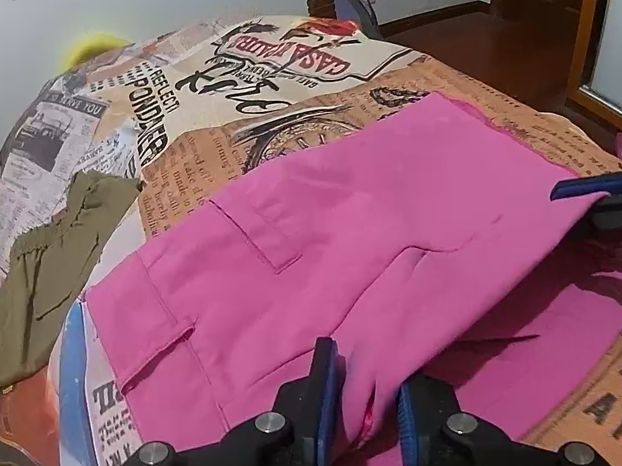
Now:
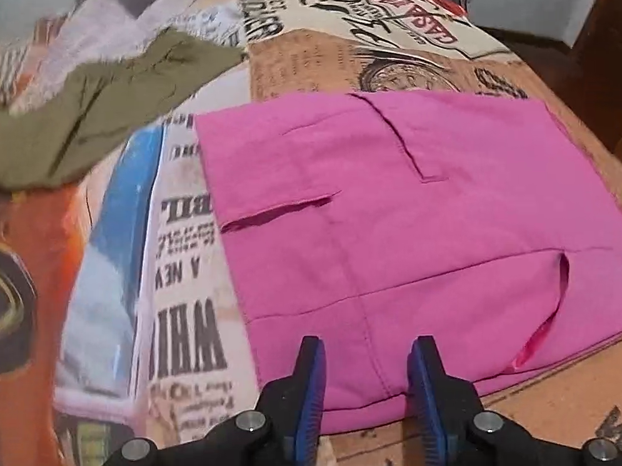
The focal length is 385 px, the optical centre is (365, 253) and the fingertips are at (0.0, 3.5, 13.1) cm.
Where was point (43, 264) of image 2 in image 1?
[46, 449]
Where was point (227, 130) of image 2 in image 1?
[108, 292]
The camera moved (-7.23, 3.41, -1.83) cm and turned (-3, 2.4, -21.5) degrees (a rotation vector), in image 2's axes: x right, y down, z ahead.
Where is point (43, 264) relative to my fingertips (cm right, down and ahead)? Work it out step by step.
Match in image 1: (46, 449)
Lens distortion: too large to triangulate
Depth by eye ≈ 21.4 cm
Right of the camera ≈ -24.3 cm
Down from the camera ≈ 0.8 cm
Offset = (right, down, depth) - fingertips = (-24.3, 0.8, 21.4) - (0.0, 3.5, 13.1) = (-24.3, -2.7, 8.3) cm
Between the fingers? no
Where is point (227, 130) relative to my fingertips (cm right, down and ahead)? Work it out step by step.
Match in image 1: (108, 292)
Lens distortion: too large to triangulate
Depth by eye ≈ 19.2 cm
Right of the camera ≈ -7.5 cm
Down from the camera ≈ -6.7 cm
Offset = (right, down, depth) - fingertips = (-7.5, -6.7, 19.2) - (0.0, 3.5, 13.1) = (-7.5, -10.2, 6.1) cm
Between the fingers? no
